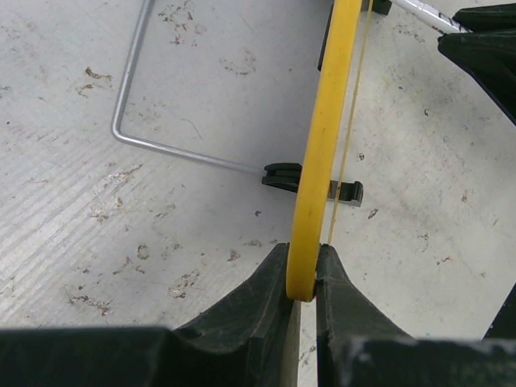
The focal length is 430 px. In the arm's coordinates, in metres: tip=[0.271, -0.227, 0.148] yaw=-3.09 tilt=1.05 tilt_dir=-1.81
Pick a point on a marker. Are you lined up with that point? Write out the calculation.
Marker: pixel (431, 17)
Spot straight below the gripper: (218, 249)
Error right in the image ≈ 0.103 m
Error up in the image ≈ 0.140 m
Image right, in the arm's axes = (cos(yaw), sin(yaw)) = (cos(-3.09), sin(-3.09)) = (-0.999, -0.052)
Image up, in the arm's axes = (-sin(yaw), cos(yaw)) = (0.052, -0.999)
Move = error right × image right + error up × image up = 0.103 × (-0.999, -0.052) + 0.140 × (0.052, -0.999) = (-0.096, -0.145) m
Goal = tip + move = (0.271, -0.227) + (-0.096, -0.145) = (0.175, -0.372) m
Length of the move = √((-0.096)² + (-0.145)²) = 0.174 m
Lined up (within 0.02 m)? 0.174 ≥ 0.02, so no
